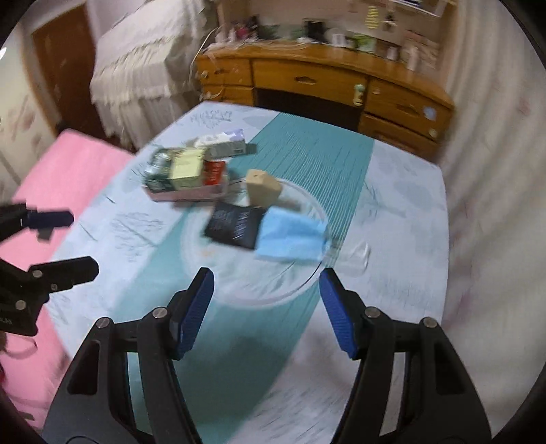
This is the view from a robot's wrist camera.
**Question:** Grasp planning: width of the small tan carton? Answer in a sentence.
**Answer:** Side to side, the width of the small tan carton is about 53mm.

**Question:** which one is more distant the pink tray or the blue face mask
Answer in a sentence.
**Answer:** Out of the pink tray and the blue face mask, the one further from the camera is the pink tray.

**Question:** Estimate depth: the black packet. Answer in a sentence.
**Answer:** Along the camera's viewing axis, the black packet is 311mm out.

